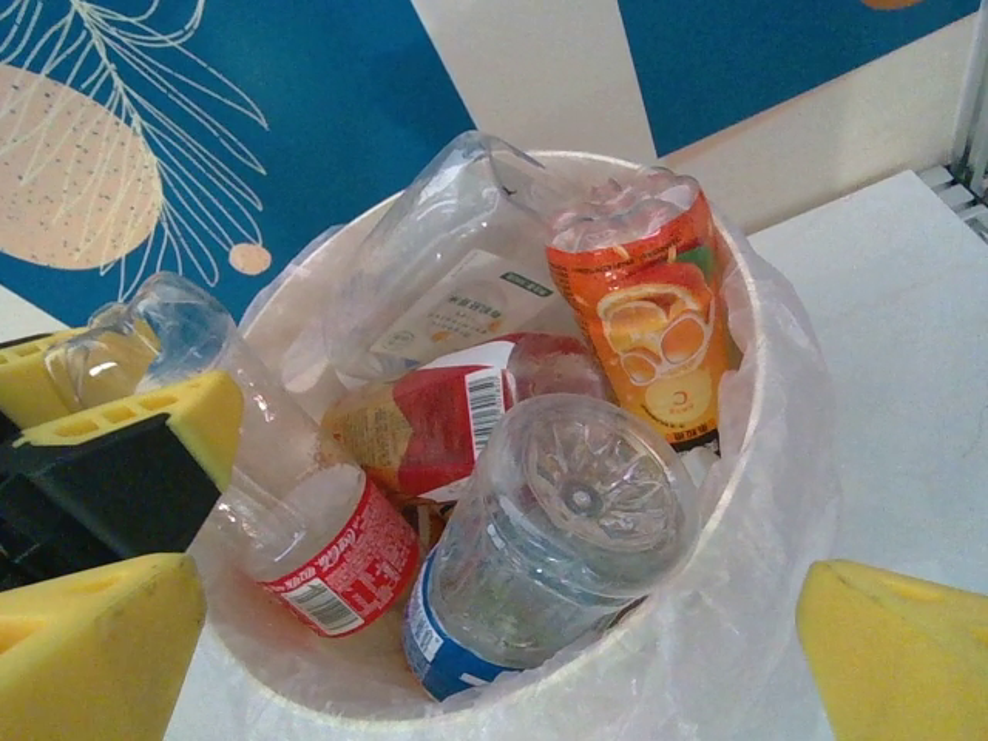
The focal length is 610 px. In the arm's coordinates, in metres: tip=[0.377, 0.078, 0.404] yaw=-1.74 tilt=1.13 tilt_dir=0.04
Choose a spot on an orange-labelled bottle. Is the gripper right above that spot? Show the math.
Orange-labelled bottle: at (639, 317)
Going straight down, the gripper lands at: (636, 680)
Error right in the picture: about 0.018 m
Error up in the picture: about 0.120 m
Picture right, in the arm's axes = (cos(yaw), sin(yaw)) = (cos(-1.74), sin(-1.74)) = (-0.168, -0.986)
Picture up, in the arm's axes = (-sin(yaw), cos(yaw)) = (0.986, -0.168)
Move = error right * picture right + error up * picture up = 0.018 * (-0.168, -0.986) + 0.120 * (0.986, -0.168) = (0.115, -0.038) m
Goal = tip + move = (0.377, 0.078) + (0.115, -0.038) = (0.492, 0.040) m
Length of the move = sqrt(0.115^2 + (-0.038)^2) = 0.121 m
Lined up (within 0.02 m)? 0.121 >= 0.02, so no
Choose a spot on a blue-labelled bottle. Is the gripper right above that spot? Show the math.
Blue-labelled bottle: at (533, 533)
Going straight down, the gripper lands at: (636, 680)
Error right in the picture: about -0.023 m
Error up in the picture: about 0.040 m
Picture right, in the arm's axes = (cos(yaw), sin(yaw)) = (cos(-1.74), sin(-1.74)) = (-0.168, -0.986)
Picture up, in the arm's axes = (-sin(yaw), cos(yaw)) = (0.986, -0.168)
Move = error right * picture right + error up * picture up = -0.023 * (-0.168, -0.986) + 0.040 * (0.986, -0.168) = (0.043, 0.016) m
Goal = tip + move = (0.377, 0.078) + (0.043, 0.016) = (0.420, 0.094) m
Length of the move = sqrt(0.043^2 + 0.016^2) = 0.046 m
Lined up (within 0.02 m)? 0.046 >= 0.02, so no
